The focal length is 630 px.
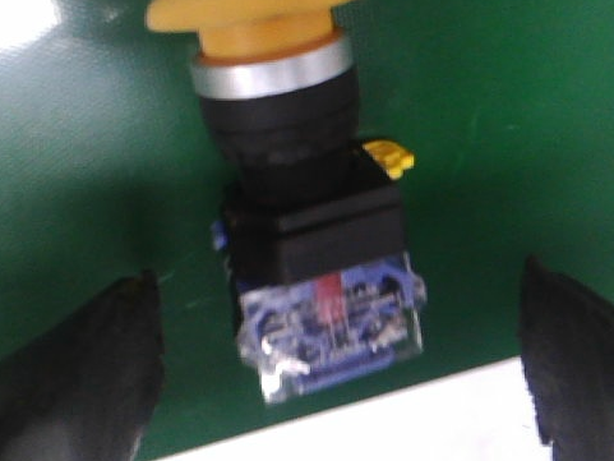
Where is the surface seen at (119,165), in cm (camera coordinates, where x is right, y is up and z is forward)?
(-3.5, 1.2, 11.9)

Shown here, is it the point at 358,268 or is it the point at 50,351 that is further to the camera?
the point at 358,268

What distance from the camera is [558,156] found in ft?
0.483

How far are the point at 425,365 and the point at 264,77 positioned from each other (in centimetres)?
9.8

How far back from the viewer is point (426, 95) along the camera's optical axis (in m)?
0.131

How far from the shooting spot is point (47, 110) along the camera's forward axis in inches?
4.46

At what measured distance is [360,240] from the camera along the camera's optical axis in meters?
0.109

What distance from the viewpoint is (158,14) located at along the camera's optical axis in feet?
0.305

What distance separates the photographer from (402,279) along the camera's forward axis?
118mm

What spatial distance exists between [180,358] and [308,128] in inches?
2.66

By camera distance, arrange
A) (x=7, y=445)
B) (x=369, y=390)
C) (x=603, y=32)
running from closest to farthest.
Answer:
(x=7, y=445), (x=603, y=32), (x=369, y=390)

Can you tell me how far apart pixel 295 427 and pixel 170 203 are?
0.076 metres

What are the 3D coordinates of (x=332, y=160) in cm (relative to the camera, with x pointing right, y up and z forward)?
(0.4, 1.2, 10.5)

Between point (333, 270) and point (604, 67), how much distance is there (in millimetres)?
83

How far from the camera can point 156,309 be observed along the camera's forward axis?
0.116 m

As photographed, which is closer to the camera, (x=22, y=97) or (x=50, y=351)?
(x=50, y=351)

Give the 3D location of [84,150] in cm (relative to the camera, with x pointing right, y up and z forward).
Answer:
(-4.0, 1.5, 11.7)

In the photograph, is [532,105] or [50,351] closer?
[50,351]

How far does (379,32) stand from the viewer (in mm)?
123

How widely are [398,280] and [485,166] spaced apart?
0.042 metres

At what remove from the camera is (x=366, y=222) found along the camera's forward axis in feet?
0.355

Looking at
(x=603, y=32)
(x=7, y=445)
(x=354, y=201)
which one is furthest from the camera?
(x=603, y=32)

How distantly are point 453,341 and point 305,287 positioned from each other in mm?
65
